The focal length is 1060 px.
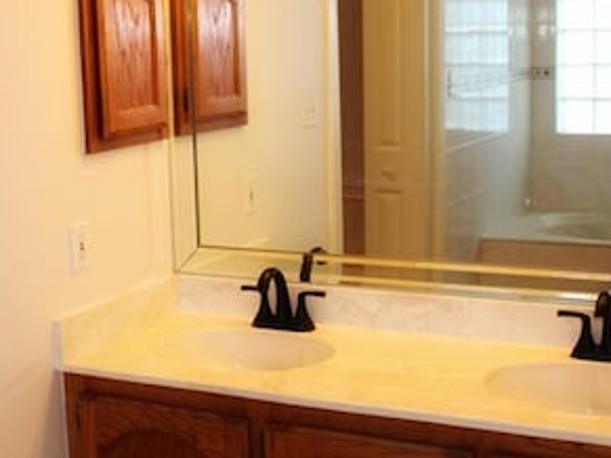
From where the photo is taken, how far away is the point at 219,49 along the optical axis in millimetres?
2665

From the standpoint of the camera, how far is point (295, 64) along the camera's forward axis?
8.66 ft

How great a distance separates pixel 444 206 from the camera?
8.28 feet

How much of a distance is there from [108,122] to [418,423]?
98 cm

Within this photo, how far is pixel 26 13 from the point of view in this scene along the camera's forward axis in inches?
86.2

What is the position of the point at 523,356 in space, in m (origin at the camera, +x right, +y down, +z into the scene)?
(0.47, 0.28, 2.40)

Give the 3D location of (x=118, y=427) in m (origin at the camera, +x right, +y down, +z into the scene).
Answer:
(-0.42, 0.45, 2.37)

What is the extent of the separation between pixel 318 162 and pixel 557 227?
59cm

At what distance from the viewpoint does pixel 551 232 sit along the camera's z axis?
95.2 inches

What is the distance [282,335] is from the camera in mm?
2605

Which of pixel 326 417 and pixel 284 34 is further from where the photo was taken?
pixel 284 34

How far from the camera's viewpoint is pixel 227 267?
9.02 feet

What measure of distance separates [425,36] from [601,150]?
0.46m

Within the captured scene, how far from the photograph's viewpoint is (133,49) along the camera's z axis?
2.53 m

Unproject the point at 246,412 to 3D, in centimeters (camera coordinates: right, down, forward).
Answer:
(-12, 38, 223)

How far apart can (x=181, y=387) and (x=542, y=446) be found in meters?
0.75

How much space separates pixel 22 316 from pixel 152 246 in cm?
52

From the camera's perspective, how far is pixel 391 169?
2563 millimetres

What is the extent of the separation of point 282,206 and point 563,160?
0.69m

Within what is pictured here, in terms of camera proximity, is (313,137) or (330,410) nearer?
(330,410)
